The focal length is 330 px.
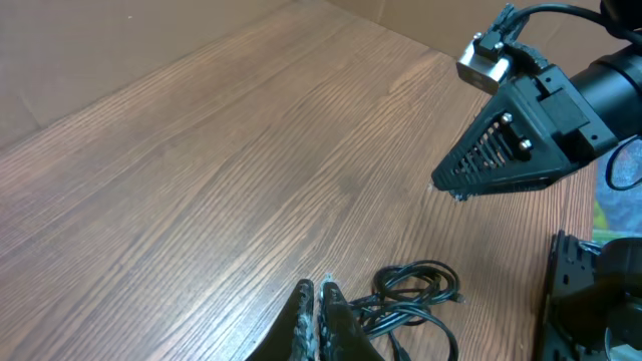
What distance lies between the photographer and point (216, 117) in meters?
0.56

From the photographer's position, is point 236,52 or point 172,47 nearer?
point 172,47

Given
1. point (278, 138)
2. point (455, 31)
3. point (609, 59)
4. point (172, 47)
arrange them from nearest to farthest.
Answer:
point (609, 59) < point (278, 138) < point (172, 47) < point (455, 31)

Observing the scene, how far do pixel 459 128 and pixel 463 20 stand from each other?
29.5 cm

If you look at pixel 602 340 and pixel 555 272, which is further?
pixel 555 272

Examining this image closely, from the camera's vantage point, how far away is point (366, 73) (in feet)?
2.35

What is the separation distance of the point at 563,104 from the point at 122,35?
613 millimetres

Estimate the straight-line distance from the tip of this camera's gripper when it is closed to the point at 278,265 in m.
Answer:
0.34

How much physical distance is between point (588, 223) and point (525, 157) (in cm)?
46.8

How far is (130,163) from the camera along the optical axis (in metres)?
0.48

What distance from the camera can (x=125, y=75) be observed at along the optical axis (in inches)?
22.51

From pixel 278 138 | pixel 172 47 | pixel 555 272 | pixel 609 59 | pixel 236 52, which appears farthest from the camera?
pixel 236 52

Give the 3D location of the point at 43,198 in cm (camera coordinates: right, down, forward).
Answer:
(-36.8, 2.3, 42.7)

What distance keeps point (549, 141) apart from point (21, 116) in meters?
0.64

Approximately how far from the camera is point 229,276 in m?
0.40

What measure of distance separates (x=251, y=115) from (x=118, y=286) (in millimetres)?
334

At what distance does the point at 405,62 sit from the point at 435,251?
0.49 m

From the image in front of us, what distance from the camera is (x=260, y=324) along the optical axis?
373 millimetres

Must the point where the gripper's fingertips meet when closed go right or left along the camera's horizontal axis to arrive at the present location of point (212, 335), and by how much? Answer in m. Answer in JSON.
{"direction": "left", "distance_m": 0.120}

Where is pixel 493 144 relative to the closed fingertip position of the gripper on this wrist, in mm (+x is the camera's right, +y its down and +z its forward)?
(123, -59, 136)

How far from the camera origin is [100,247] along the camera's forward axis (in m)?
0.40

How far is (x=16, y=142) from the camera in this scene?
0.47m

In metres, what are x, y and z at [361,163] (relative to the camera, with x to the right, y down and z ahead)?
(0.066, -0.029, 0.548)

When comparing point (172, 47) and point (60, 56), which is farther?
point (172, 47)

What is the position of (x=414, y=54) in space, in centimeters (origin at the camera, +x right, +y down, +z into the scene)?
(22.8, -31.1, 80.0)

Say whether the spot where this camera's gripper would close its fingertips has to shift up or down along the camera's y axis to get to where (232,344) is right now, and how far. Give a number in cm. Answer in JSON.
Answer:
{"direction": "down", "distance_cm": 14.6}

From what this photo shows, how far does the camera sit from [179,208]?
17.60 inches
